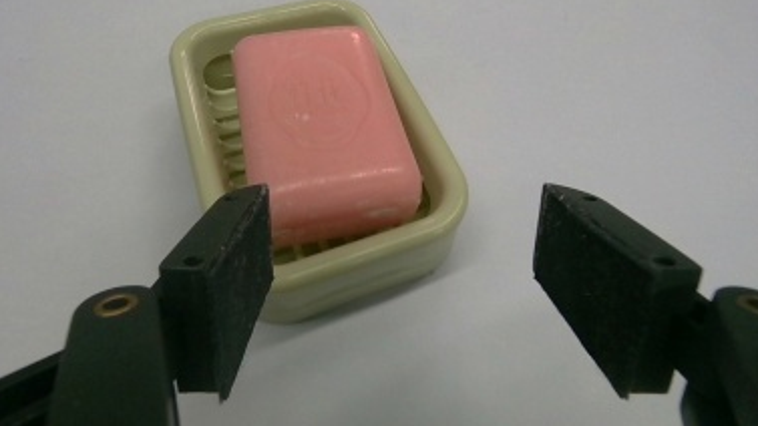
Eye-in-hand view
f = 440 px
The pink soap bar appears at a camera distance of 13.4 centimetres.
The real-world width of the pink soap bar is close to 5.1 centimetres.
